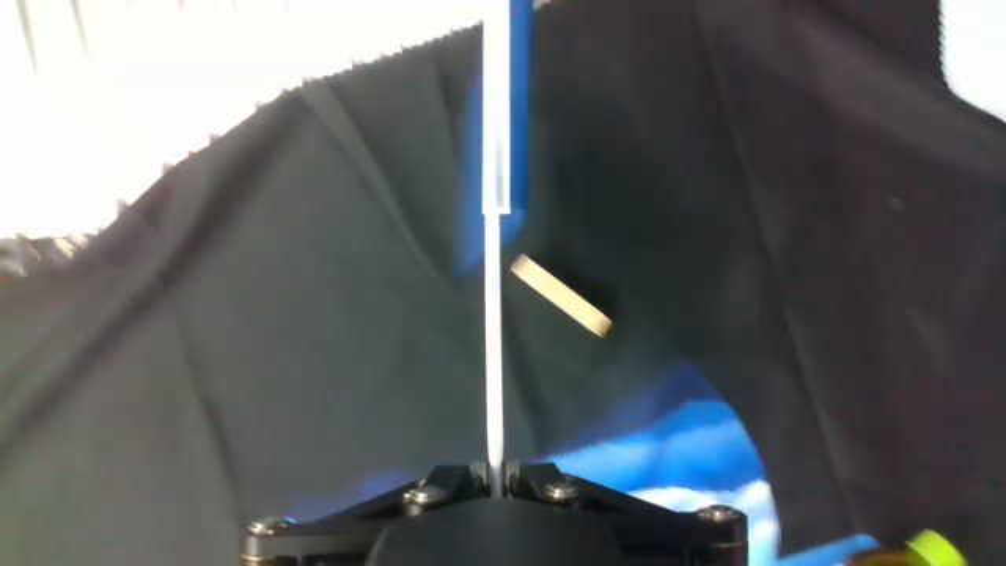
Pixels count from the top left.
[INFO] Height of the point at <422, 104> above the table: 0.0 centimetres
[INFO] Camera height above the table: 53.7 centimetres
